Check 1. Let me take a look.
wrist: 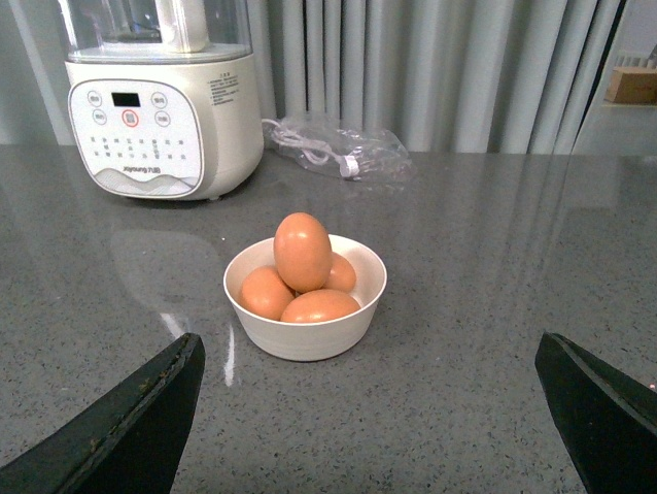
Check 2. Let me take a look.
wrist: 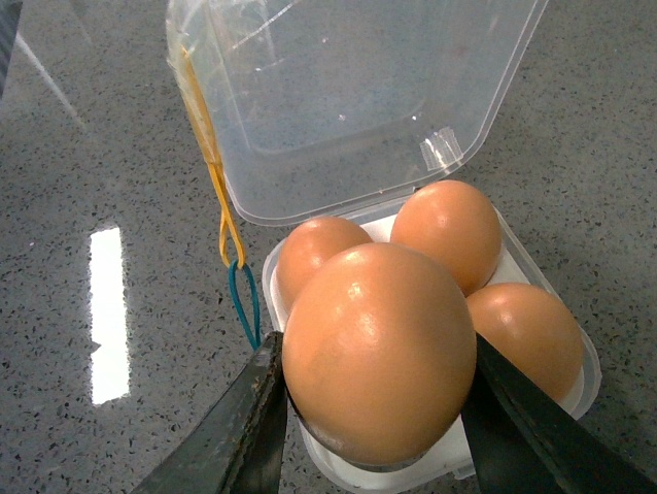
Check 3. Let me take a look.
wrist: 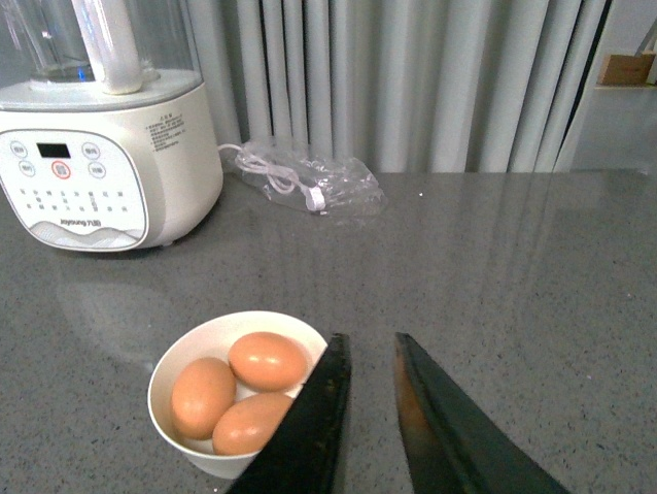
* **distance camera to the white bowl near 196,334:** 29.5 centimeters.
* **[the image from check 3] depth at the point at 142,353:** 34.4 centimeters.
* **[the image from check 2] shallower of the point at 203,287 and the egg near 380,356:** The egg near 380,356.
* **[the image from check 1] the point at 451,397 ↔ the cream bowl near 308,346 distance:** 9.8 centimeters.
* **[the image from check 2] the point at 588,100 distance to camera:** 26.6 centimeters.
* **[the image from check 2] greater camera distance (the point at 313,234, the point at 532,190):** The point at 532,190.
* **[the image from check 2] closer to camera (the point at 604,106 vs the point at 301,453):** The point at 301,453.
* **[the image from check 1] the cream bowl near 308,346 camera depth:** 27.0 centimeters.
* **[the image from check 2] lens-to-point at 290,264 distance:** 14.0 centimeters.
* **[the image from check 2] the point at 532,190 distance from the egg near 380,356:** 19.0 centimeters.
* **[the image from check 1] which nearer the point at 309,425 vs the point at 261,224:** The point at 309,425.
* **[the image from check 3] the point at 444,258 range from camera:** 46.1 centimeters.
